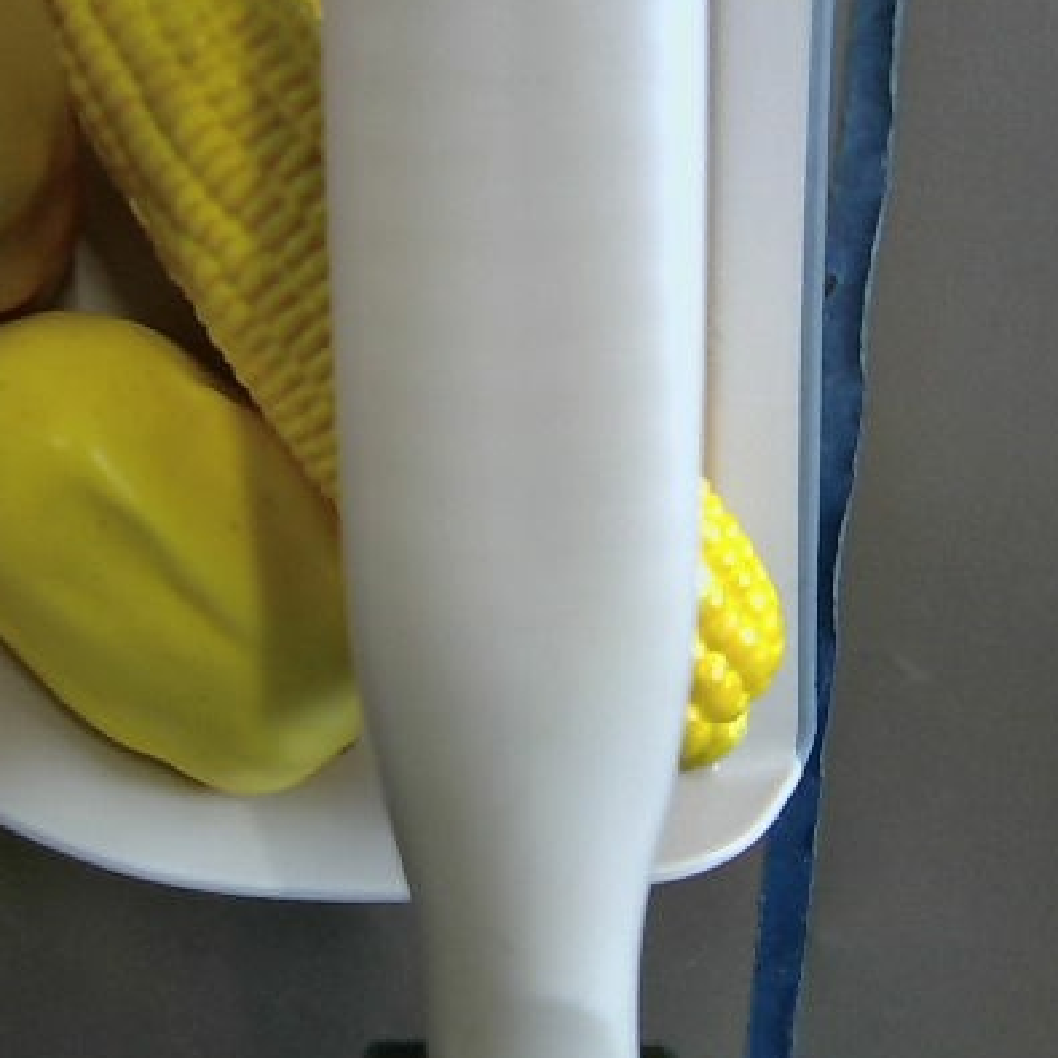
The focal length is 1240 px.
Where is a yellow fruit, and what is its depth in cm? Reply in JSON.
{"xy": [124, 520], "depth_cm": 18.9}
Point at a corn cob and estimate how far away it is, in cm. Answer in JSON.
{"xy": [188, 25], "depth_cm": 17.4}
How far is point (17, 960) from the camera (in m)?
0.283
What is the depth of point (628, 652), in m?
0.109
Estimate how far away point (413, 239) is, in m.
0.108
